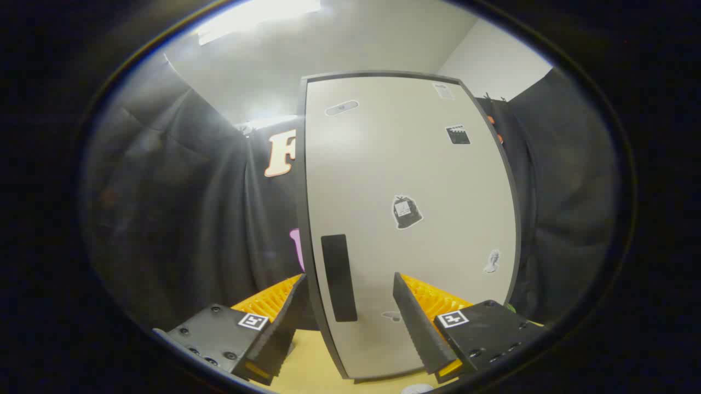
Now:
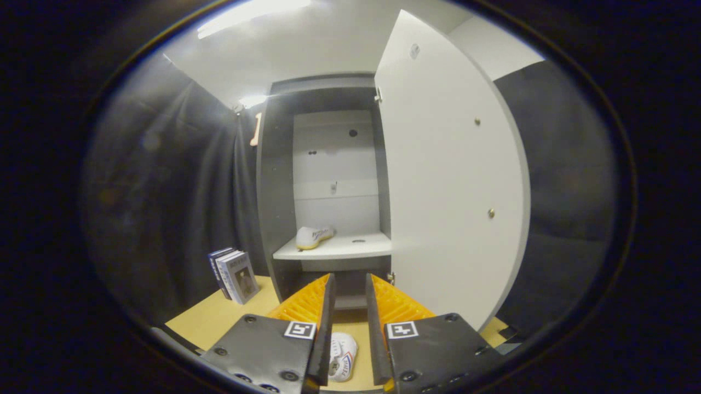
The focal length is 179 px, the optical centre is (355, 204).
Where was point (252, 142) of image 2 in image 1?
[267, 170]
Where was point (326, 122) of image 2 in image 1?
hidden
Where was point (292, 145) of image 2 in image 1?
hidden
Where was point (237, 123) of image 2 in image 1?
[247, 146]
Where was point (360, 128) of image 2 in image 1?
hidden
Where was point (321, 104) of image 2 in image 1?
hidden
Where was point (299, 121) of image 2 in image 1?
hidden
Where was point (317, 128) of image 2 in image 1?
hidden
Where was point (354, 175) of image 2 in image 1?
hidden
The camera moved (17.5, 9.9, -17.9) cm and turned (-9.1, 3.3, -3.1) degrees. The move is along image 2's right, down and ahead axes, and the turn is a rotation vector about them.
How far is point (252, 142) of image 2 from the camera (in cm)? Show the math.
Match in image 1: (267, 170)
Lens distortion: too large to triangulate
Depth ≈ 102.1 cm
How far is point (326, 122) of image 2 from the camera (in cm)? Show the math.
Match in image 1: hidden, so can't triangulate
Depth ≈ 69.4 cm
